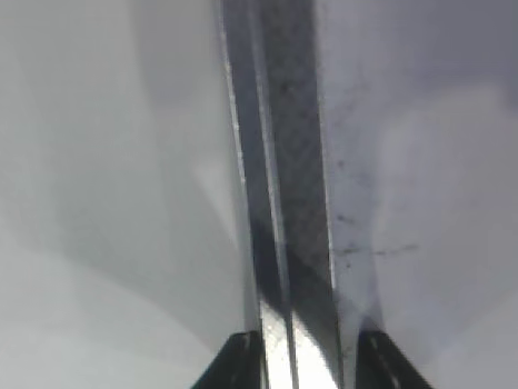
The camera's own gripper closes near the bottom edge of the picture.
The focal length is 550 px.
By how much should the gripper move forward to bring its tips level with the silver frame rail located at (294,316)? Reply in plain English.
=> Roughly 0.6 cm ahead of the tips.
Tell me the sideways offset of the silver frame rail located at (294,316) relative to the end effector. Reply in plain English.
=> Roughly 0.3 cm left for the silver frame rail located at (294,316).
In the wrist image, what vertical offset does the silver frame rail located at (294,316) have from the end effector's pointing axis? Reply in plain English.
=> 1.1 cm up in the tool frame.
